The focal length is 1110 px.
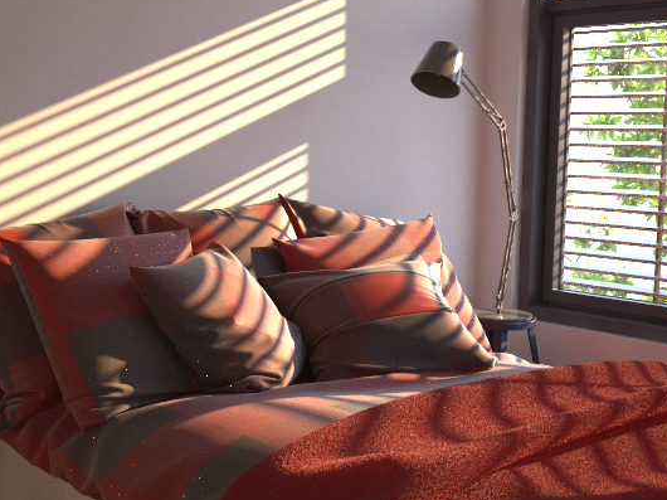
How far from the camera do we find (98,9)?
3881mm

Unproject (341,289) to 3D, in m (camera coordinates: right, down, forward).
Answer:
(0.03, 0.13, 3.66)

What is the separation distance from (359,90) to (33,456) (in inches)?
87.2

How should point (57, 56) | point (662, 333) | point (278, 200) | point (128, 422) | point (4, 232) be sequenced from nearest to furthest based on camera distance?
point (128, 422)
point (4, 232)
point (57, 56)
point (278, 200)
point (662, 333)

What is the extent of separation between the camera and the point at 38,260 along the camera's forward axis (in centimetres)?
320

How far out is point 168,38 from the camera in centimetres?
407

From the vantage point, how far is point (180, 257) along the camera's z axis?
3658mm

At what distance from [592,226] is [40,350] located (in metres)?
2.70

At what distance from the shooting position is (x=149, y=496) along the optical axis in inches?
108

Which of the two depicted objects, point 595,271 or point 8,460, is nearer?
point 8,460

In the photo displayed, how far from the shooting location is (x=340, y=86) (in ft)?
15.2

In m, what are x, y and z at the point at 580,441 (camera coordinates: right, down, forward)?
(0.59, 0.46, 2.67)

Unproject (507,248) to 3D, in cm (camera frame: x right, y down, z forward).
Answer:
(75, 0, 482)

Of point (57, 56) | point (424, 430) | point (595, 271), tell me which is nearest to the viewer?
point (424, 430)

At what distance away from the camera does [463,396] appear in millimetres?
2830

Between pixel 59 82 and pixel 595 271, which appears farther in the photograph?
pixel 595 271

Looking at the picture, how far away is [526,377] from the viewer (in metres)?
3.02

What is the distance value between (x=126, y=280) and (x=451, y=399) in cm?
110

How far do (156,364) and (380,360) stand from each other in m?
0.70

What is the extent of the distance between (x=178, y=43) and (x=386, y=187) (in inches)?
47.5

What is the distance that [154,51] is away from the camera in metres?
4.04

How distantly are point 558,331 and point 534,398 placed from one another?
7.01 ft

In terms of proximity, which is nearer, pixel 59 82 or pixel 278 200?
pixel 59 82
